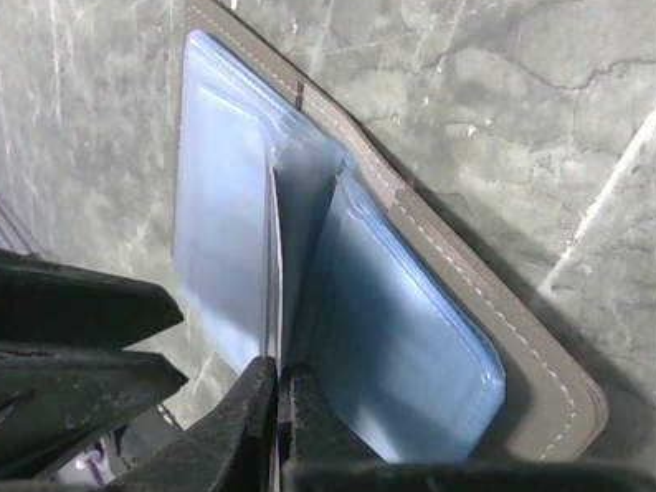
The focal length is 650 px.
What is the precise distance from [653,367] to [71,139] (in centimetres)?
32.1

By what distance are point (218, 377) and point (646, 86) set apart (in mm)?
195

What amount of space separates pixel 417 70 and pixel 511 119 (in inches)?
0.98

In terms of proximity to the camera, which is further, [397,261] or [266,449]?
[397,261]

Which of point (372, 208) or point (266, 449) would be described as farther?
point (372, 208)

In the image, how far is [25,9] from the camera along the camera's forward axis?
364mm

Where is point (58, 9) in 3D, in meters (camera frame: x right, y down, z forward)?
(-0.129, -0.113, 0.314)

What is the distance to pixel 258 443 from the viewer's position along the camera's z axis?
0.092m

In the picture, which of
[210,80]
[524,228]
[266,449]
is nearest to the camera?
[266,449]

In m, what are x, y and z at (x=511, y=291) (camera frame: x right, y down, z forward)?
(0.034, 0.009, 0.122)

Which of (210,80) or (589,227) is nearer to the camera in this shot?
(589,227)

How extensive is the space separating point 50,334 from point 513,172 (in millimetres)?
139

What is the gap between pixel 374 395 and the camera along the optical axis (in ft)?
0.463

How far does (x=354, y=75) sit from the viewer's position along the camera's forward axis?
0.147 meters

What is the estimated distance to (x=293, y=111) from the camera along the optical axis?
0.160 meters

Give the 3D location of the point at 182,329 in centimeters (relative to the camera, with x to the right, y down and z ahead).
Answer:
(-6.2, 3.6, 27.4)

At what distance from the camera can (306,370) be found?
0.133m

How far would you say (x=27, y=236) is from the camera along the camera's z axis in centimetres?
53.1

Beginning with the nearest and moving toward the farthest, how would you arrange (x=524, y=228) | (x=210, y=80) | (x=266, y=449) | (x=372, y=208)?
1. (x=266, y=449)
2. (x=524, y=228)
3. (x=372, y=208)
4. (x=210, y=80)

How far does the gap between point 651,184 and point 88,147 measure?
11.30 inches

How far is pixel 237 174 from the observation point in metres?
0.184

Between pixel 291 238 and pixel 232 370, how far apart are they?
10.5 centimetres

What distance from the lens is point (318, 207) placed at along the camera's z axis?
150mm
